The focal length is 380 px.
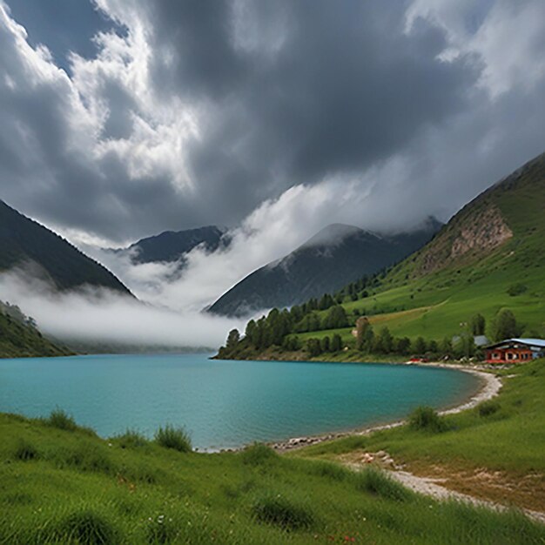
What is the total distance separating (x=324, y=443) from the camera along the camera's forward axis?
32.1 meters

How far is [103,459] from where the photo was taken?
1455 cm

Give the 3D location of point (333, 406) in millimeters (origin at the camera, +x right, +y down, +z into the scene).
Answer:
(8930, 19443, 55344)

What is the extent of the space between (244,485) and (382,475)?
5749mm

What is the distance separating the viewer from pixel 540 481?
15.6m

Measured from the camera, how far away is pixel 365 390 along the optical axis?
7256cm

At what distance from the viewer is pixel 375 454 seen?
83.3 ft

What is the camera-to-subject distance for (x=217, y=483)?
46.3ft

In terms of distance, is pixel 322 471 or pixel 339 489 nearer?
pixel 339 489

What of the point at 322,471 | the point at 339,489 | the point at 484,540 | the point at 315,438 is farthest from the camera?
the point at 315,438

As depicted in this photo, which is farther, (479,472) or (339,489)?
(479,472)

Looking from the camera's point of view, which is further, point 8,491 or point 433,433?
point 433,433

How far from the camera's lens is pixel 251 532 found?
724 cm

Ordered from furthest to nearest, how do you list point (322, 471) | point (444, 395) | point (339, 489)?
point (444, 395)
point (322, 471)
point (339, 489)

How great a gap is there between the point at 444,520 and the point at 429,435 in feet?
69.1

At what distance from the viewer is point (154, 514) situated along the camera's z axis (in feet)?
24.0

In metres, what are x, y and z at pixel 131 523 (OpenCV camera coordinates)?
(-2.59, 4.60, 6.97)

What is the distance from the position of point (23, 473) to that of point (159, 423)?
33.9 metres

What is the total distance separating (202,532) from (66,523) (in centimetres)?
220

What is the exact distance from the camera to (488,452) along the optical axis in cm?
1998

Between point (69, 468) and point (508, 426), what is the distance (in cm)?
2579

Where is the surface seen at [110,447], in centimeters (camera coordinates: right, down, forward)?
(-756, 816, 1770)

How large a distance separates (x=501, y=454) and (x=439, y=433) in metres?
10.0
